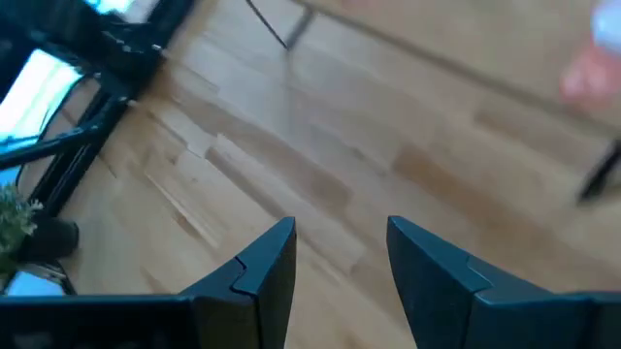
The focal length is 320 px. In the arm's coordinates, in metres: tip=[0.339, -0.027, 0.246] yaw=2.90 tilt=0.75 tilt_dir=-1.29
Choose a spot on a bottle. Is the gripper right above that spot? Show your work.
Bottle: at (592, 77)
Spot straight below the gripper: (428, 251)
Error right in the picture ≈ 0.117 m
Error up in the picture ≈ 0.094 m
Picture right, in the arm's axes = (cos(yaw), sin(yaw)) = (cos(2.90), sin(2.90)) = (-0.971, 0.239)
Picture up, in the arm's axes = (-sin(yaw), cos(yaw)) = (-0.239, -0.971)
Move = error right × picture right + error up × picture up = 0.117 × (-0.971, 0.239) + 0.094 × (-0.239, -0.971) = (-0.136, -0.063) m
Target = tip + move = (0.339, -0.027) + (-0.136, -0.063) = (0.203, -0.090) m
Length of the move = √((-0.136)² + (-0.063)²) = 0.150 m
Lined up (within 0.02 m)? 0.150 ≥ 0.02, so no
